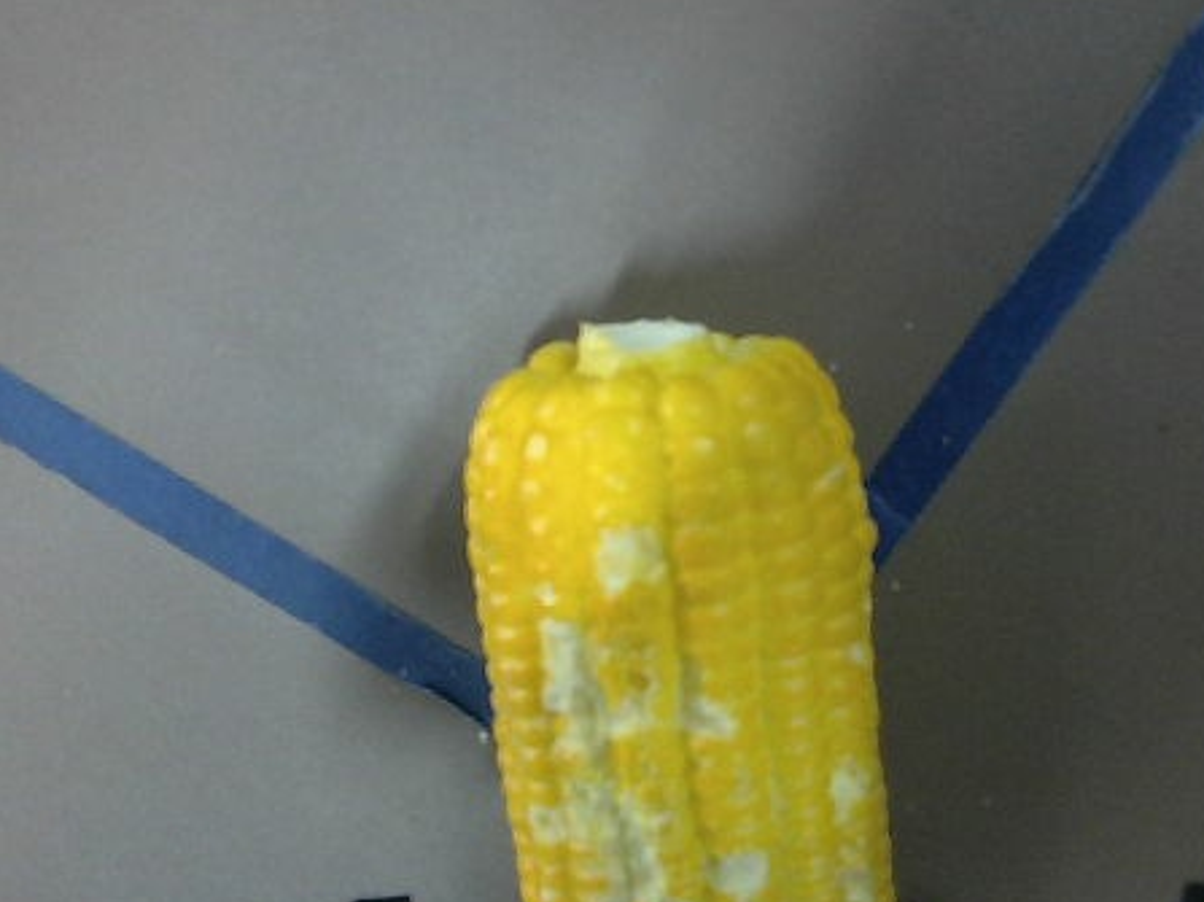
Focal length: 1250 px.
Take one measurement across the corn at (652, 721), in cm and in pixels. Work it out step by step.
Physical span: about 4.8 cm
Opposite edges: (497, 730), (876, 710)
Span in the image = sqrt((876 - 497)^2 + (730 - 710)^2) = 380 px
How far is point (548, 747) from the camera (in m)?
0.151
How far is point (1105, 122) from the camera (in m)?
0.180
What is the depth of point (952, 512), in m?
0.193
